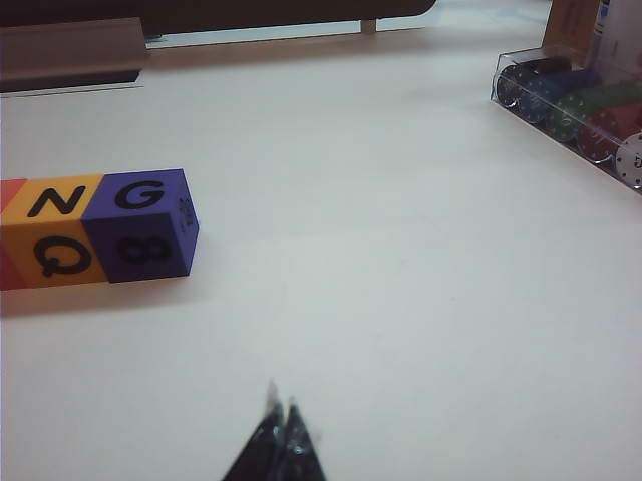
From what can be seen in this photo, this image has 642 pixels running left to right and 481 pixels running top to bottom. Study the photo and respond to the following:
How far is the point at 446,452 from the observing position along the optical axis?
0.661 ft

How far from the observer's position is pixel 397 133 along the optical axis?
17.31 inches

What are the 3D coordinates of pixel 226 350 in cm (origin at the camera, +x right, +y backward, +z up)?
(-5.5, -24.9, -6.1)

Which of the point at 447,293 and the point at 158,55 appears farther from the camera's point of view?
the point at 158,55

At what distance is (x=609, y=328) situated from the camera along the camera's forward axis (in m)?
0.251

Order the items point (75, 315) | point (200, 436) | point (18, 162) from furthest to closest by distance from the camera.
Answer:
point (18, 162) → point (75, 315) → point (200, 436)

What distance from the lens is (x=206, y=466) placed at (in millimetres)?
201

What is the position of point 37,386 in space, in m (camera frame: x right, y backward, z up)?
(-0.149, -0.236, -0.076)

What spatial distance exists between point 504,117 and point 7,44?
2.088 feet

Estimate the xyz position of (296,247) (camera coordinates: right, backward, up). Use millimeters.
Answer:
(-21, -315, -5)

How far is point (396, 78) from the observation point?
0.551 meters

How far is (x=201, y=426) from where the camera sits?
215 millimetres

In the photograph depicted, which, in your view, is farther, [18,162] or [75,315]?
[18,162]

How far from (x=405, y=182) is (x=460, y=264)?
102 millimetres

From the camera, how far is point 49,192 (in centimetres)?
28.7

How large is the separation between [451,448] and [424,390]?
0.030m

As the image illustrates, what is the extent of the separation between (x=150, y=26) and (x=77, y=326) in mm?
520

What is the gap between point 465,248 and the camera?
30.7 cm

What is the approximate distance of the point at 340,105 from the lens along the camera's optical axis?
1.627 ft

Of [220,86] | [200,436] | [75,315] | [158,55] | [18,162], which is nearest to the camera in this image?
[200,436]

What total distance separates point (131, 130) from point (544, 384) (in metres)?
0.430

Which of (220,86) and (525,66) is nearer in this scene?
(525,66)

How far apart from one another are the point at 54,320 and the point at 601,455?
0.961 ft
